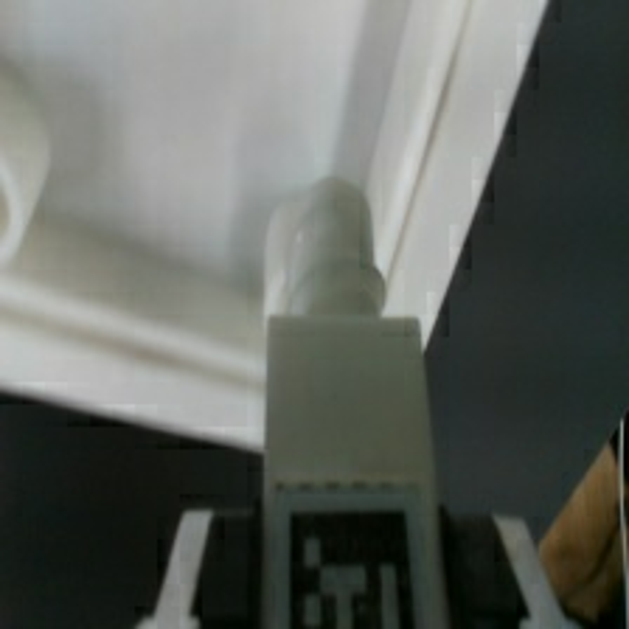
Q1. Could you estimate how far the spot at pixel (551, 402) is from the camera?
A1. Approx. 0.241 m

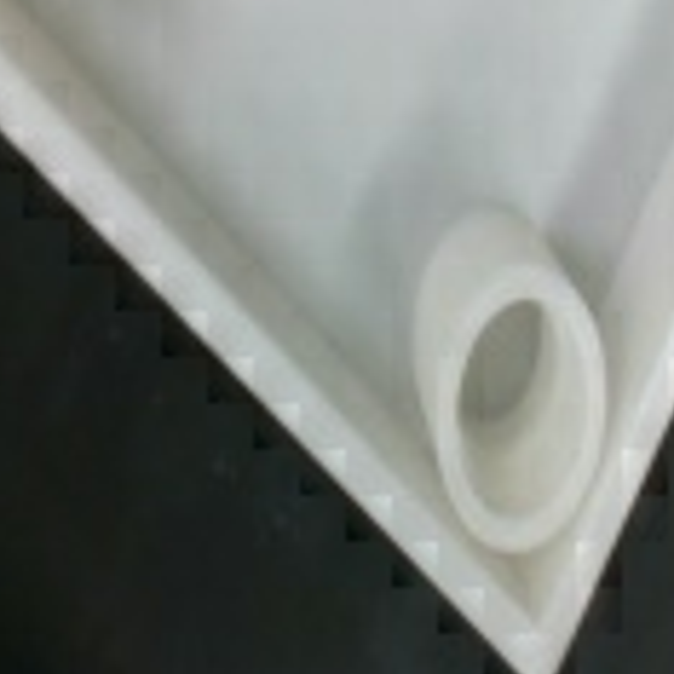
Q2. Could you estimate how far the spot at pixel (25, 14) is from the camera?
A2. Approx. 0.168 m

